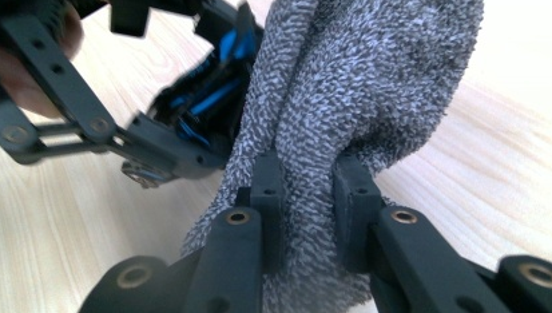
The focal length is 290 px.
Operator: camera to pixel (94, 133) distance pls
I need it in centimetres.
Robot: The depth is 10 cm.
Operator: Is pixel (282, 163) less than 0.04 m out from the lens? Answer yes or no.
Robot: no
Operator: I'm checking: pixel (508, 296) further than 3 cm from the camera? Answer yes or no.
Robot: yes
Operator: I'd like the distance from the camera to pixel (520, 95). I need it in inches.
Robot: I'd say 9 in.
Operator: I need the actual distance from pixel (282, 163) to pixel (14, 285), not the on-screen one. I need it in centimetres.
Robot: I get 28 cm.
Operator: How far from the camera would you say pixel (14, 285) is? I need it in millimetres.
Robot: I'd estimate 237 mm.
